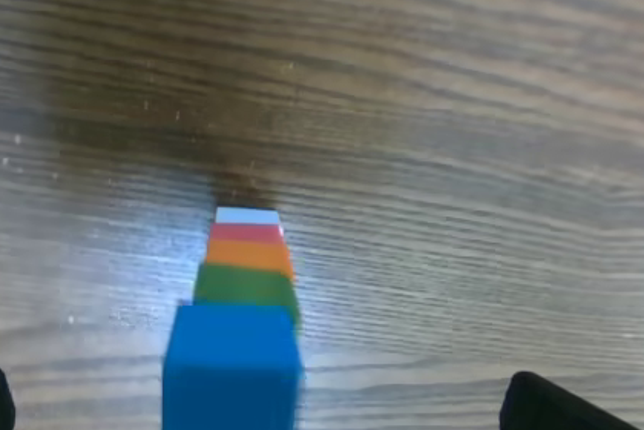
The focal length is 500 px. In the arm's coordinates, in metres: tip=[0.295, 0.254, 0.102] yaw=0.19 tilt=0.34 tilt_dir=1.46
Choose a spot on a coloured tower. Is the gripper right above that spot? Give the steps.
Coloured tower: at (249, 266)
Where the gripper would land: (258, 379)
Error right in the picture ≈ -0.001 m
Error up in the picture ≈ 0.009 m
Picture right, in the arm's axes = (cos(yaw), sin(yaw)) = (cos(0.19), sin(0.19)) = (0.982, 0.189)
Picture up, in the arm's axes = (-sin(yaw), cos(yaw)) = (-0.189, 0.982)
Move = error right × picture right + error up × picture up = -0.001 × (0.982, 0.189) + 0.009 × (-0.189, 0.982) = (-0.003, 0.009) m
New position = tip + move = (0.295, 0.254) + (-0.003, 0.009) = (0.292, 0.263) m
Distance to move = √((-0.003)² + 0.009²) = 0.009 m
Lined up (within 0.02 m)? 0.009 < 0.02, so yes
